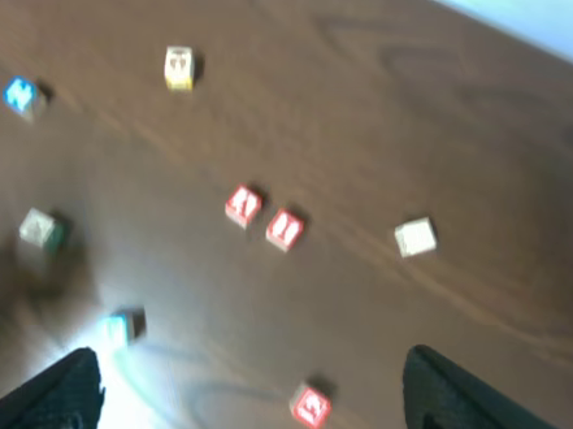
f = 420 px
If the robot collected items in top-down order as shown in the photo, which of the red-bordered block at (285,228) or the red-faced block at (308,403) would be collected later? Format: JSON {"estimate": "the red-faced block"}
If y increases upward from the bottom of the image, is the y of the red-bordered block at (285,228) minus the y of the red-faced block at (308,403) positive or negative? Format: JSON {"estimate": "positive"}
